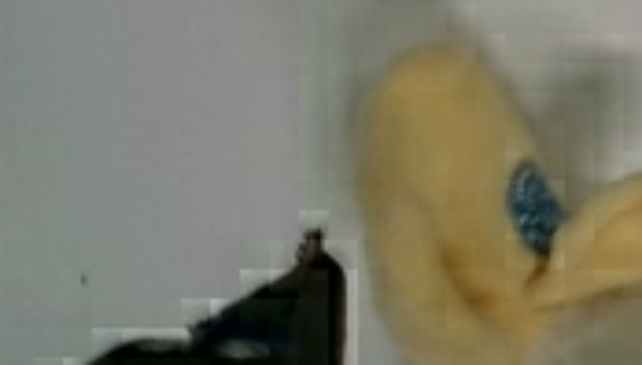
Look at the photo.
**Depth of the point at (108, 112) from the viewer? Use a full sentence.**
The distance between the lens and the point at (108, 112) is 24.4 cm.

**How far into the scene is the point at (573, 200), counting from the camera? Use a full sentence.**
From where the picture was taken, the point at (573, 200) is about 24.1 cm away.

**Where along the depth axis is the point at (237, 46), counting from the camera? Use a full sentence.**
From the viewpoint of this photo, the point at (237, 46) is 24.6 cm away.

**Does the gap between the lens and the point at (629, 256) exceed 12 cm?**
yes

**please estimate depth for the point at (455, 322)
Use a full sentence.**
The point at (455, 322) sits 23.7 cm from the camera.

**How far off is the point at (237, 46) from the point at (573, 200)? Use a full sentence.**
The actual distance between the point at (573, 200) and the point at (237, 46) is close to 8.0 cm.

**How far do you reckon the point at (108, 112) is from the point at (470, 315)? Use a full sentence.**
The direct distance between the point at (108, 112) and the point at (470, 315) works out to 8.7 cm.

